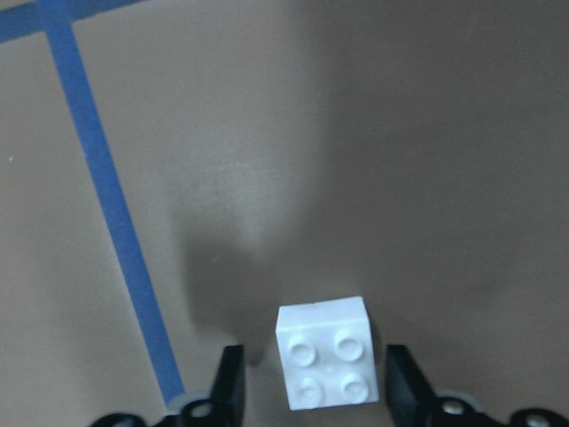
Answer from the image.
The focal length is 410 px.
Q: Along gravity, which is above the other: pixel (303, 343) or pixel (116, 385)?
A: pixel (303, 343)
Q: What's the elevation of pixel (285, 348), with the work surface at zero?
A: approximately 0.7 inches
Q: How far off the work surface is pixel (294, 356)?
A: approximately 0.8 inches
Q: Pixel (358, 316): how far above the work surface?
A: approximately 0.7 inches
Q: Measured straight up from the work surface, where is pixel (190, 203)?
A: approximately 0.0 inches
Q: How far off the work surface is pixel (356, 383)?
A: approximately 0.8 inches
